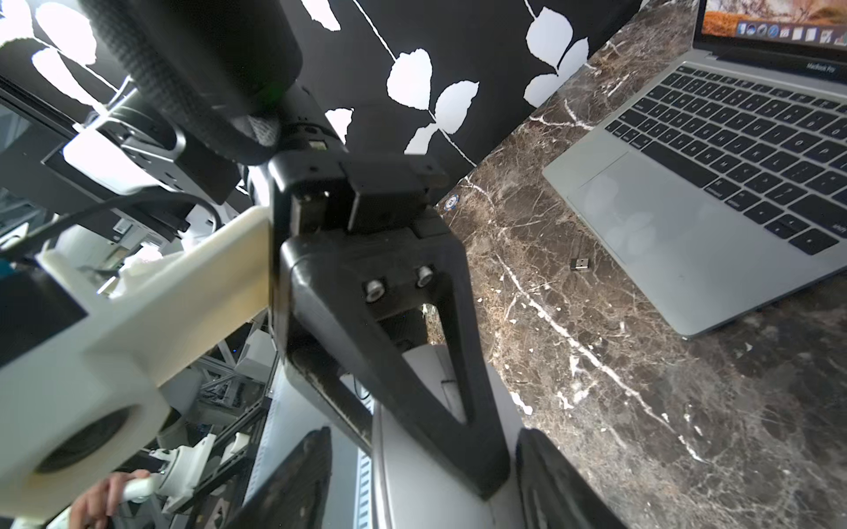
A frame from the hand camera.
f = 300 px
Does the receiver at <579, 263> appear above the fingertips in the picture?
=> yes
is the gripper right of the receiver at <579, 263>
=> no
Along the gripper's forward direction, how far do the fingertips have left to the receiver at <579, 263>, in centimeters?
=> 24.7 centimeters
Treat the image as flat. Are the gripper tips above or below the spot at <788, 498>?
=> above
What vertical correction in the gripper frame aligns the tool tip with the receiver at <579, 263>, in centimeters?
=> 5.6 centimeters down
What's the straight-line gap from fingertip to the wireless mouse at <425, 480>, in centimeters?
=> 1.4 centimeters
